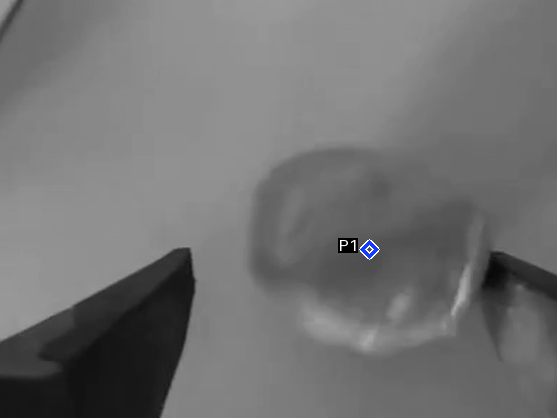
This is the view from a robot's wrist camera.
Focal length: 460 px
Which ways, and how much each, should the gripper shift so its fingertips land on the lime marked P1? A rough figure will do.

Right by 0 centimeters / up by 2 centimeters / back by 2 centimeters

